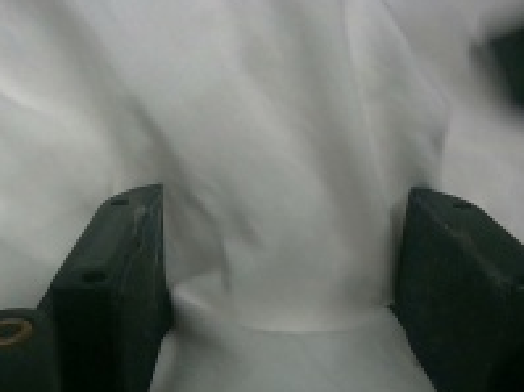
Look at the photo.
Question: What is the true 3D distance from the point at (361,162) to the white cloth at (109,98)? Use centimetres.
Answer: The real-world distance between the point at (361,162) and the white cloth at (109,98) is approximately 5.4 cm.

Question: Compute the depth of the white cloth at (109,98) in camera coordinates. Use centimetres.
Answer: The distance from the camera to the white cloth at (109,98) comes out to 12.0 cm.

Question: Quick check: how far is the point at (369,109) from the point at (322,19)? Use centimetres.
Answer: The straight-line distance between the point at (369,109) and the point at (322,19) is 2.0 cm.

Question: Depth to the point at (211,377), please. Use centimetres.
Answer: The range from the camera to the point at (211,377) is 10.6 cm.

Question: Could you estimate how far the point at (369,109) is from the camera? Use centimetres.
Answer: Along the camera's viewing axis, the point at (369,109) is 11.7 cm out.

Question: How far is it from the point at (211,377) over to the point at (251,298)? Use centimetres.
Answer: The estimated distance from the point at (251,298) to the point at (211,377) is 1.7 cm.

